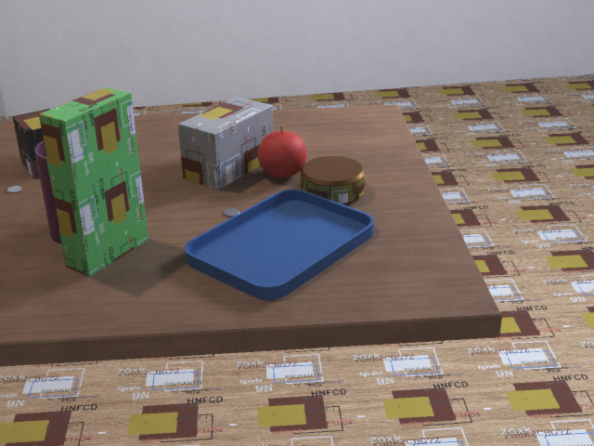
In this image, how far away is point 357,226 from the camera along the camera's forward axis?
1006mm

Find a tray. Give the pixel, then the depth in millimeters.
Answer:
[278,242], 975 millimeters

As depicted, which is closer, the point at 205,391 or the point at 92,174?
the point at 92,174

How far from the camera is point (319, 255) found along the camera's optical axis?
37.30 inches

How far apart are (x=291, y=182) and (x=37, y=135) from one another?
348 millimetres

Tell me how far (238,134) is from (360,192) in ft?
0.597

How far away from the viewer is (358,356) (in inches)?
79.88

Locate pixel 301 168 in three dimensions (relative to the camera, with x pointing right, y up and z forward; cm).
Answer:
(0.5, 7.1, 108.4)

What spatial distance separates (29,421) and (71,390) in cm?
12.4

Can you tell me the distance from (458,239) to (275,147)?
27.5 centimetres

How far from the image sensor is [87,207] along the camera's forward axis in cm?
89.1

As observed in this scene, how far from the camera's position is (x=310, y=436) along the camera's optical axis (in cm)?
179.1

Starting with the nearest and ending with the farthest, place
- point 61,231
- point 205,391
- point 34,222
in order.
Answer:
point 61,231
point 34,222
point 205,391

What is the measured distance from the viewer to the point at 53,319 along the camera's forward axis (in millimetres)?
853

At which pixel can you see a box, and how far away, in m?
(224, 141), 1.085 m

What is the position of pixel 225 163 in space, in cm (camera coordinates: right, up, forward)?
(-9.4, 7.8, 110.1)

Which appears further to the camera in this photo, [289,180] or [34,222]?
[289,180]

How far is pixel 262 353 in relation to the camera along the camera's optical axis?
2045mm

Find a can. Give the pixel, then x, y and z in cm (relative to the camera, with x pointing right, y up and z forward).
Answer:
(333,178), at (4.6, 5.6, 104.9)

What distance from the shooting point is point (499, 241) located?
8.206 feet
